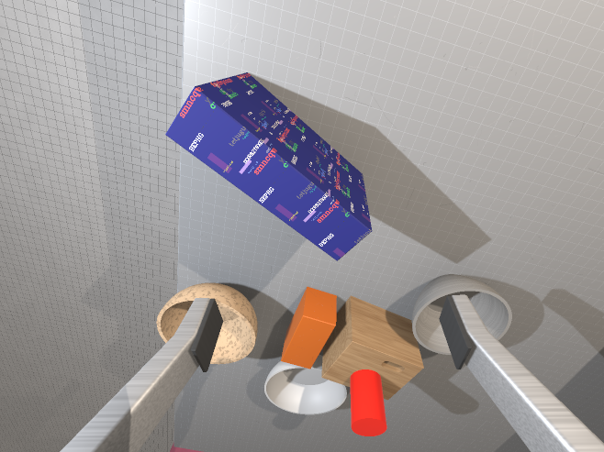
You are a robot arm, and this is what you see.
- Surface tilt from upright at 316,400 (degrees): 27 deg
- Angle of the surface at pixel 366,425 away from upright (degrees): 90 deg
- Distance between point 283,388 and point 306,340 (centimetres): 16.4 cm
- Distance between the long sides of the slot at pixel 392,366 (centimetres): 1.3 cm
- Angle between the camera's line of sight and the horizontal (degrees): 58 deg
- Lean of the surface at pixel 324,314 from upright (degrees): 0 deg
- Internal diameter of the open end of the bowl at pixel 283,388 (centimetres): 11.5 cm
